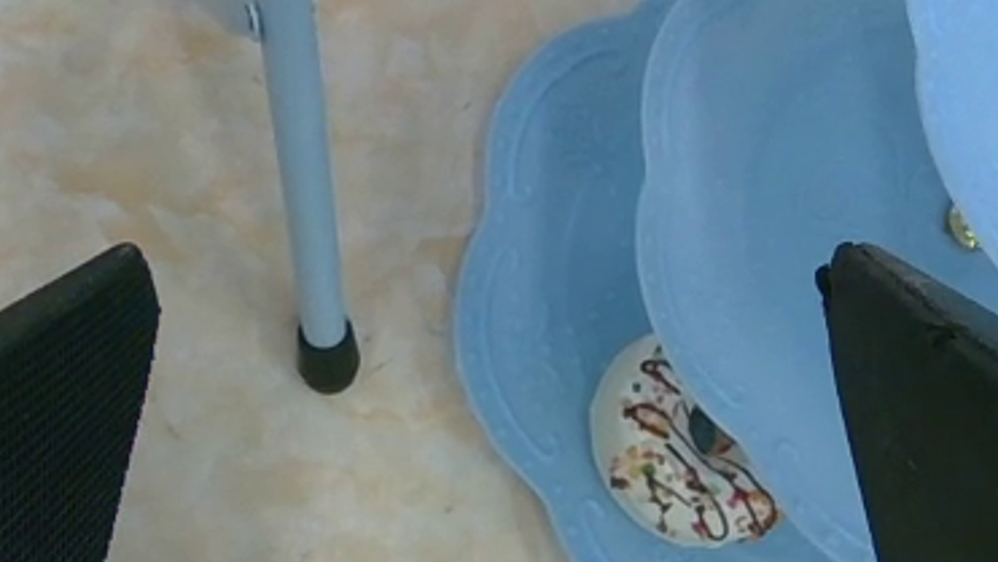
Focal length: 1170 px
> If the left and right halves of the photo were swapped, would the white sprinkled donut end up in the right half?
no
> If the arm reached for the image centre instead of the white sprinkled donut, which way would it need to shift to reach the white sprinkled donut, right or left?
right
